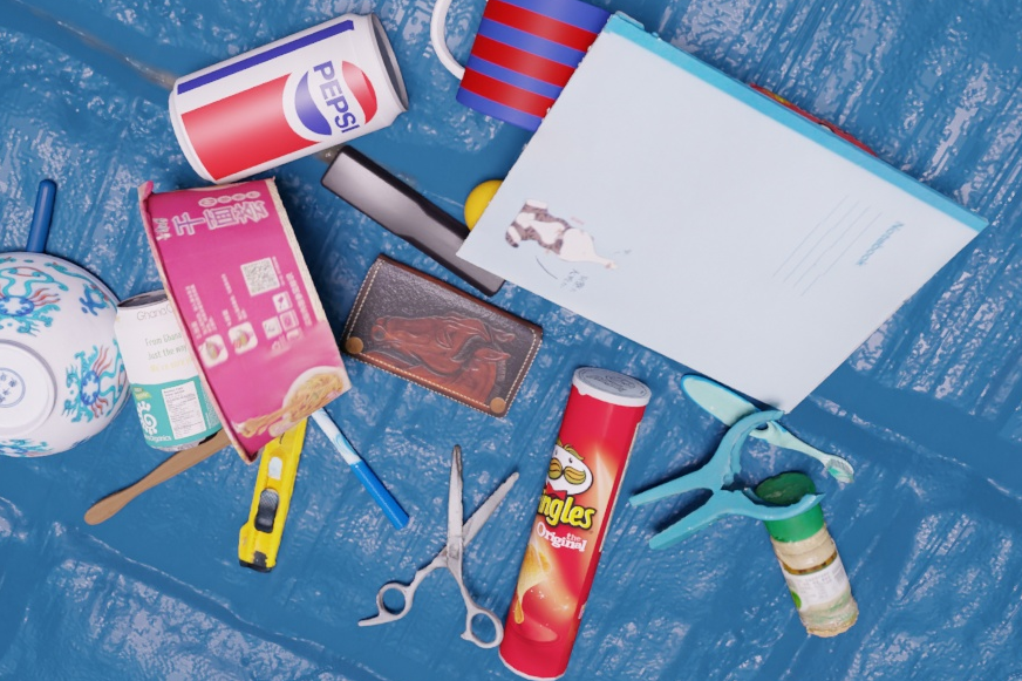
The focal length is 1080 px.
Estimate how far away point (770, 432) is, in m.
0.71
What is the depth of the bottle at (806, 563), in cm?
72.9
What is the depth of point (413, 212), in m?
0.69
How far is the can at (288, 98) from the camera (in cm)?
65.7
